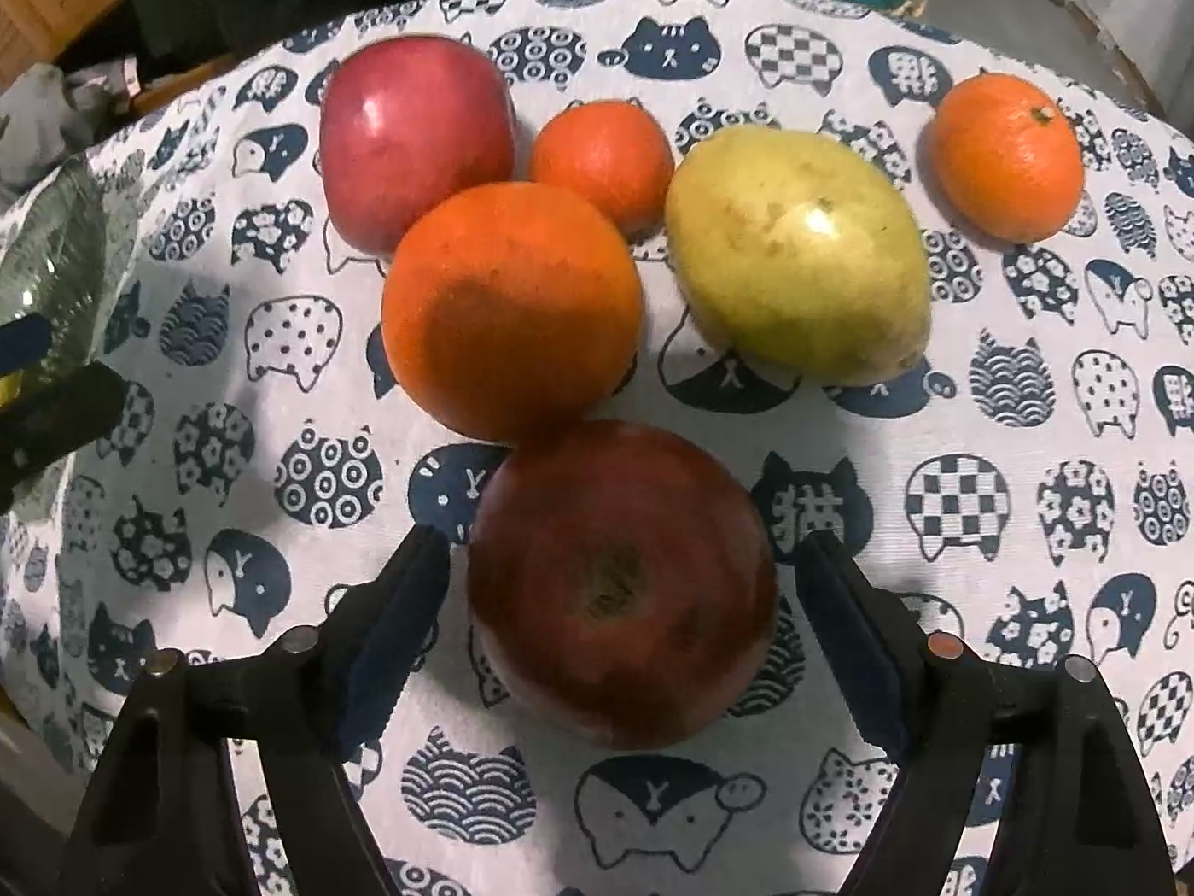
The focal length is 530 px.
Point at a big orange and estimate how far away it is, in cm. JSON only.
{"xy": [510, 308], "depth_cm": 10.7}
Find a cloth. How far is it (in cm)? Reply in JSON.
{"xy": [1069, 445], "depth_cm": 13.6}
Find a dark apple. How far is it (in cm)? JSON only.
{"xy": [621, 582], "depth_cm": 8.6}
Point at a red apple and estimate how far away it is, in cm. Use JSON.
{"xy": [416, 142], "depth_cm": 11.8}
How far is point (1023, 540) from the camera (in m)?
0.129
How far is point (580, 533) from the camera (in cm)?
9.0
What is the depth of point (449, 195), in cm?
12.9
